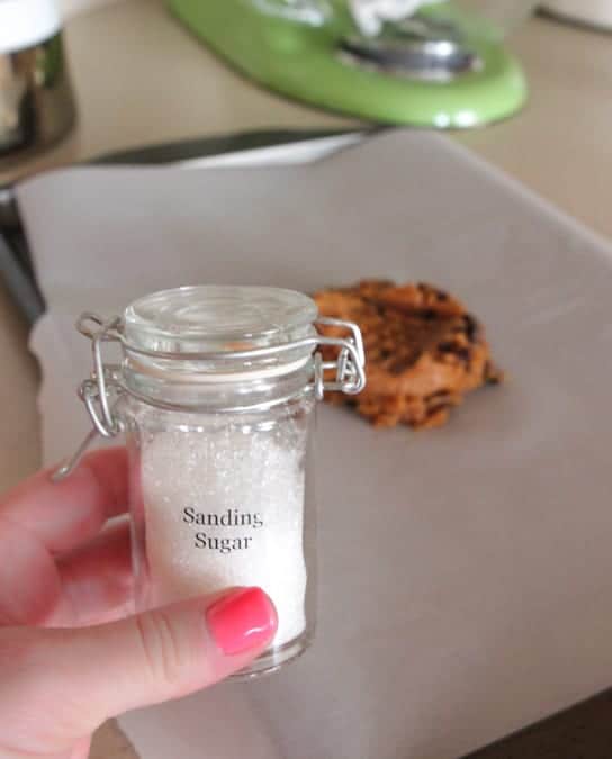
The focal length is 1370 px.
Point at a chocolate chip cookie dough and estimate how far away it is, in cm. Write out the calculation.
Location: (411, 350)
Opposite edges: (327, 289), (462, 397)
Apparent size = sqrt((462 - 327)^2 + (397 - 289)^2) = 173 px
Actual size: about 6.4 cm
Depth = focal length * actual size / apparent size = 1370 * 6.4 / 173 = 50.7 cm
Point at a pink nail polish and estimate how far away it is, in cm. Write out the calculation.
Location: (242, 620)
Opposite edges: (213, 636), (272, 604)
Apparent size = sqrt((272 - 213)^2 + (636 - 604)^2) = 67 px
Actual size: about 1.6 cm
Depth = focal length * actual size / apparent size = 1370 * 1.6 / 67 = 32.7 cm
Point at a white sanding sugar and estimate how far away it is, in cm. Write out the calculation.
Location: (226, 514)
Opposite edges: (186, 426), (285, 642)
Apparent size = sqrt((285 - 186)^2 + (642 - 426)^2) = 238 px
Actual size: about 5.7 cm
Depth = focal length * actual size / apparent size = 1370 * 5.7 / 238 = 32.8 cm
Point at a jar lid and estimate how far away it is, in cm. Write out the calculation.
Location: (218, 319)
Opposite edges: (124, 324), (317, 315)
Apparent size = sqrt((317 - 124)^2 + (324 - 315)^2) = 193 px
Actual size: about 4.5 cm
Depth = focal length * actual size / apparent size = 1370 * 4.5 / 193 = 31.9 cm
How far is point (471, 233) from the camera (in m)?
0.617
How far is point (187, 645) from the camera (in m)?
0.319
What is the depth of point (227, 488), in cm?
32.5
